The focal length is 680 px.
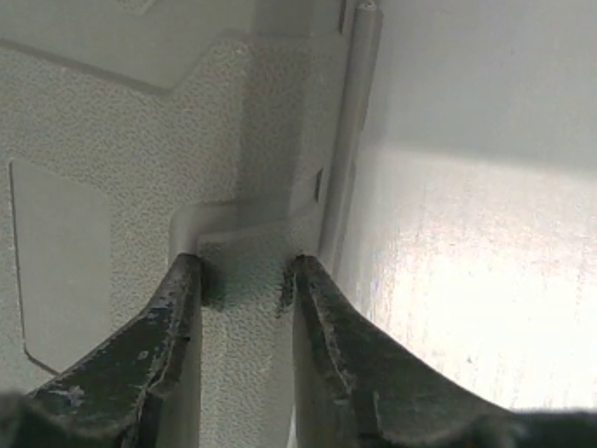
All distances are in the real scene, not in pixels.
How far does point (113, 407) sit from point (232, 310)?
0.081 m

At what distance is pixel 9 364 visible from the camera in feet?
0.667

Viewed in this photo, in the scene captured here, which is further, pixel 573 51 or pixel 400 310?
pixel 400 310

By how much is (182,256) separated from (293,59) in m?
0.046

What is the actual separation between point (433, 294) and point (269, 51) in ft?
0.288

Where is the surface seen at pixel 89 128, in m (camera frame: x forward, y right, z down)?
(0.148, -0.047, -0.021)

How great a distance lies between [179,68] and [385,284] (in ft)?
0.288

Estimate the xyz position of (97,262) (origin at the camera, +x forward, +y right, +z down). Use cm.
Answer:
(16.6, -5.0, 0.9)

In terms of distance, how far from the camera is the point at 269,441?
17.3 cm

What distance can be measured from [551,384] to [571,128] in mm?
68

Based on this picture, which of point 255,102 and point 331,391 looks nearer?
point 331,391

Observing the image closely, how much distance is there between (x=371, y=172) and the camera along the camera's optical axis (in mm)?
175

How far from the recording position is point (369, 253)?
0.185m

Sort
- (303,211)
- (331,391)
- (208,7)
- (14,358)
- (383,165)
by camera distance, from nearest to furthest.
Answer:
(331,391), (208,7), (303,211), (383,165), (14,358)

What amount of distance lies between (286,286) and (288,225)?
0.59 inches

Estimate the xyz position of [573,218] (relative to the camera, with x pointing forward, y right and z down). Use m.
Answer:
(0.156, 0.062, -0.001)

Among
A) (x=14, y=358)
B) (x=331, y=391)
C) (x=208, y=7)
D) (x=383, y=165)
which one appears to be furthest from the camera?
(x=14, y=358)

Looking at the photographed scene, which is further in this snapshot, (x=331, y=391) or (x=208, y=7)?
(x=208, y=7)

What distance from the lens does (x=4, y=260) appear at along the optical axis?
184 millimetres

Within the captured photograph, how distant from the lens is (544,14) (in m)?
0.141

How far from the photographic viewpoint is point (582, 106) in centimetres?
14.5

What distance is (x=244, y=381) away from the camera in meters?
0.162

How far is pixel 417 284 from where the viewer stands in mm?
183
